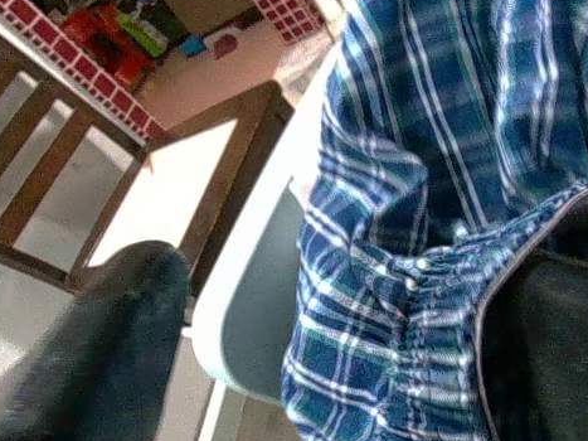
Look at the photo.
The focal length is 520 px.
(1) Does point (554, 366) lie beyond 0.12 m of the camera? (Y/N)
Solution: N
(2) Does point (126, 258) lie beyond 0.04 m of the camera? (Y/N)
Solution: Y
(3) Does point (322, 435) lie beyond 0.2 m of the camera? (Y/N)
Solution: N
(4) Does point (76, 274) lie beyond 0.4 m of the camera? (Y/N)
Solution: Y
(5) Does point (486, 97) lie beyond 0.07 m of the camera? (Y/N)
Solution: Y
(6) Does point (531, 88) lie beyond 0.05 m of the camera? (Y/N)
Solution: Y
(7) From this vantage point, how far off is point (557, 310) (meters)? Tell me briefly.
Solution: The distance from the camera to point (557, 310) is 0.078 m.
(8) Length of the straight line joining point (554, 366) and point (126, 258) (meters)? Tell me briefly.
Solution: A string stretched from point (554, 366) to point (126, 258) would measure 0.073 m.
